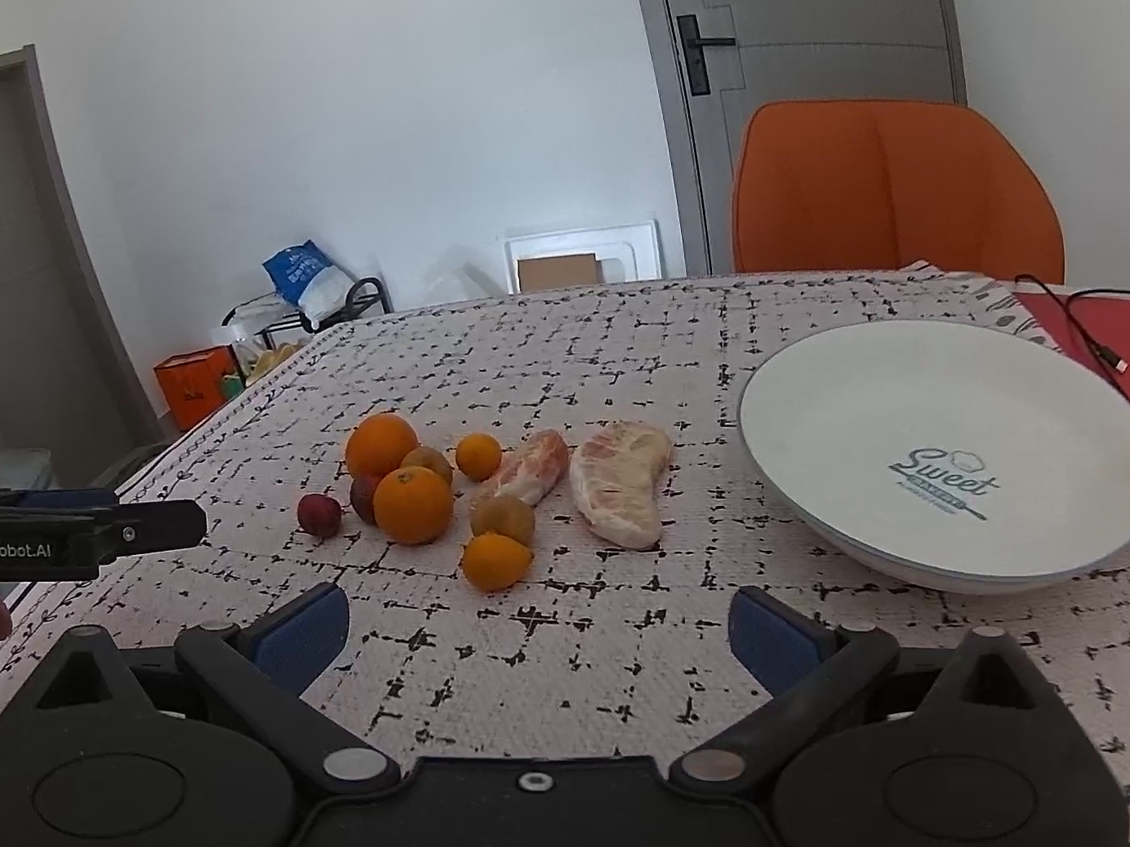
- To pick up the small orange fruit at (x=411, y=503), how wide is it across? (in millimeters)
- 38 millimeters
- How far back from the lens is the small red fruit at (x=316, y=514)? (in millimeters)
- 300 millimeters
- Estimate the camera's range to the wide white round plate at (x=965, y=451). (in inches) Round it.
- 10 inches
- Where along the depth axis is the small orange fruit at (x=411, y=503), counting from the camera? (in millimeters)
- 275 millimeters
